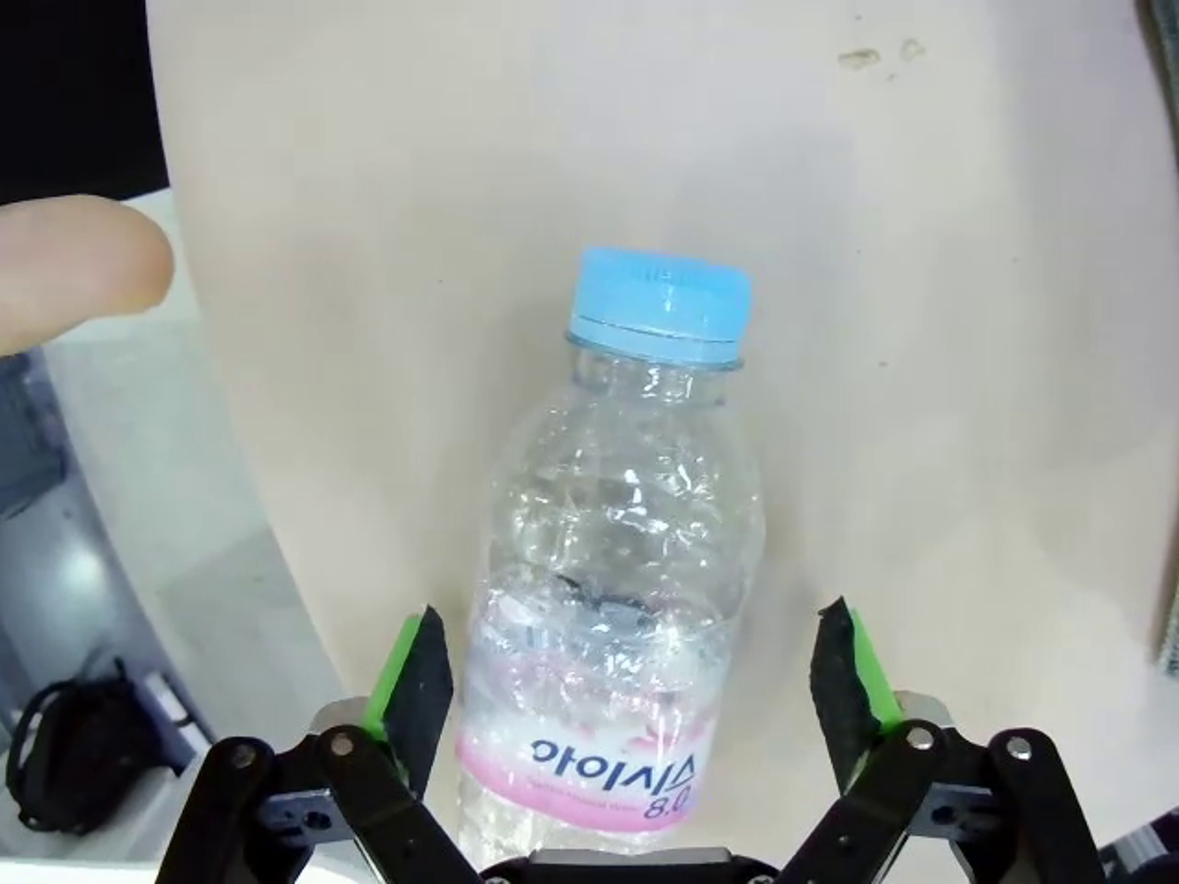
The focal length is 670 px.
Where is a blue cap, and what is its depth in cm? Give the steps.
Position in the image: (660, 308)
Endpoints: (577, 291), (747, 324)
Span in pixels = sqrt((747 - 577)^2 + (324 - 291)^2) = 173 px
True span ≈ 2.9 cm
Depth = focal length * true span / span in pixels = 670 * 2.9 / 173 = 11.2 cm
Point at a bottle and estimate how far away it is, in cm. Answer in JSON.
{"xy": [623, 514], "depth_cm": 11.4}
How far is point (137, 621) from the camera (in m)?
1.29
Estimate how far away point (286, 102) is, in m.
0.13
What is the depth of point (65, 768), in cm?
115.3
